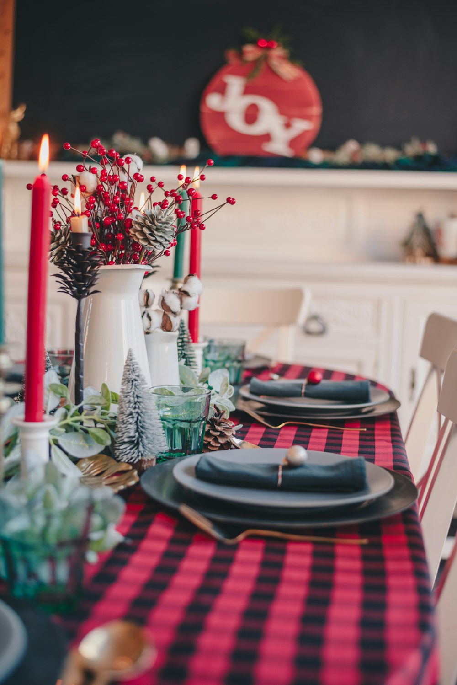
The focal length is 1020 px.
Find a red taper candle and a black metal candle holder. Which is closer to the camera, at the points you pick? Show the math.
Red taper candle: pixel (38, 290), depth ≈ 102.5 cm
Black metal candle holder: pixel (77, 287), depth ≈ 120.6 cm
Compare the depths: 102.5 < 120.6
Closer: red taper candle
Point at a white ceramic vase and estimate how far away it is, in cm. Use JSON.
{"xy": [112, 328], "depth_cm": 134.2}
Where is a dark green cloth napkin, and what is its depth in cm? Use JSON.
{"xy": [290, 476], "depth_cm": 112.3}
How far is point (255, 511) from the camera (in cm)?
109.5
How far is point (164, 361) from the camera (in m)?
1.443
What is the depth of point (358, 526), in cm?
109.2
